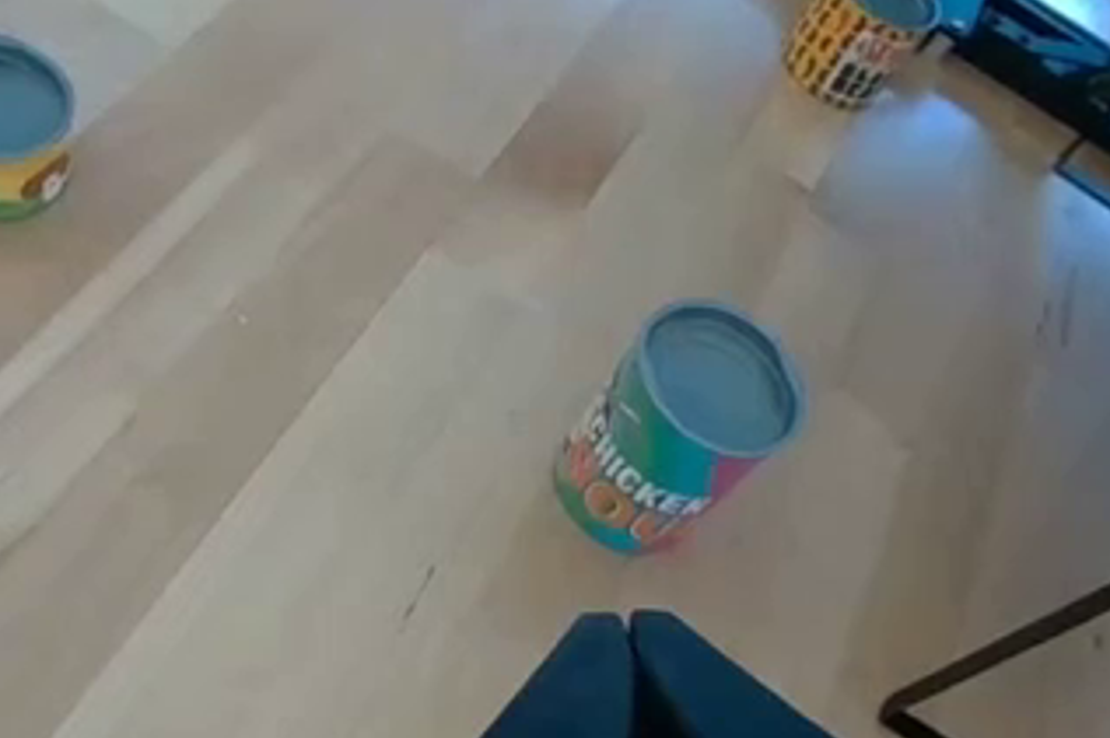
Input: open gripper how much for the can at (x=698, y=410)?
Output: 58 mm.
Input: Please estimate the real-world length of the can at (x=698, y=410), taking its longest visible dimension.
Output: 100 mm.
